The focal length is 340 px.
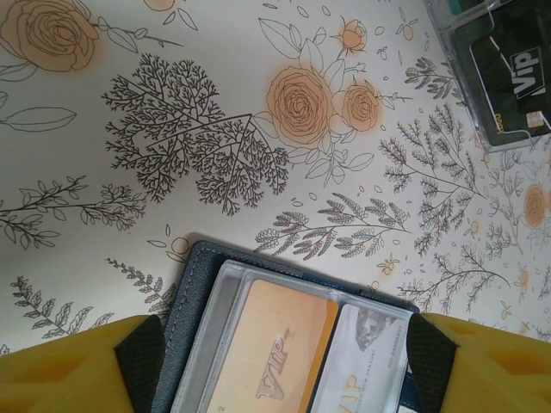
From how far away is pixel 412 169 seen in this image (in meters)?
0.22

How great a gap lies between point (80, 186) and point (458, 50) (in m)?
0.23

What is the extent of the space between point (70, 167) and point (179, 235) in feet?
0.16

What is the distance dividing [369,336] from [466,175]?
0.14 m

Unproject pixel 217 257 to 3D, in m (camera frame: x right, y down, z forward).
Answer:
(-0.027, 0.022, 0.146)

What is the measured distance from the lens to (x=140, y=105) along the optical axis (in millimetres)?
133

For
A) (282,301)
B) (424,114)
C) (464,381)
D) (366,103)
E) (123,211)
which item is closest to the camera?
(464,381)

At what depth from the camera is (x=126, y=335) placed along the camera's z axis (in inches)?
3.01

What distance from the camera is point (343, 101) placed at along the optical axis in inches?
7.27

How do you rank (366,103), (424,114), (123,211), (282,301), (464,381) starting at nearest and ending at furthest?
(464,381), (123,211), (282,301), (366,103), (424,114)

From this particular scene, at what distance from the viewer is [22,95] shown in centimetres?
11.4

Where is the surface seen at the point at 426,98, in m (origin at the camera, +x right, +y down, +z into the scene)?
(0.098, -0.072, 0.220)

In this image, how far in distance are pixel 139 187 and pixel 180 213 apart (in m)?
0.02

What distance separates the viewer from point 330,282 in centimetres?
18.1

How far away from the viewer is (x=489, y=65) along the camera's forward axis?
0.20 m

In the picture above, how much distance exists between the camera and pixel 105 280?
12.9 centimetres

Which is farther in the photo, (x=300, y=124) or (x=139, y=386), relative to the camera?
(x=300, y=124)

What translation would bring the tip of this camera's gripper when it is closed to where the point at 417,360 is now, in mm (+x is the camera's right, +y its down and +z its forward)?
(35, 6, -7)

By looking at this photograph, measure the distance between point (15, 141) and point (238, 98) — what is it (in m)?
0.09

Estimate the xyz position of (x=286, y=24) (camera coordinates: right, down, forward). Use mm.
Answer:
(4, -90, 165)

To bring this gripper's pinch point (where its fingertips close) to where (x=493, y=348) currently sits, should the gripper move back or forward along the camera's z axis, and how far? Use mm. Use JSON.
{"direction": "back", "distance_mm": 25}

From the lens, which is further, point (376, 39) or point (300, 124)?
point (376, 39)

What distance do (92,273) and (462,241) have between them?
239mm

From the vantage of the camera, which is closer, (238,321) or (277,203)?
(238,321)

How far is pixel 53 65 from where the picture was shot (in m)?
0.12

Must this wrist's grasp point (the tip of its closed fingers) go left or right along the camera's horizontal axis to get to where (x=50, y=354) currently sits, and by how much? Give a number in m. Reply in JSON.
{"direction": "left", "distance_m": 0.050}

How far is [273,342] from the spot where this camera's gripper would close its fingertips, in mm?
67
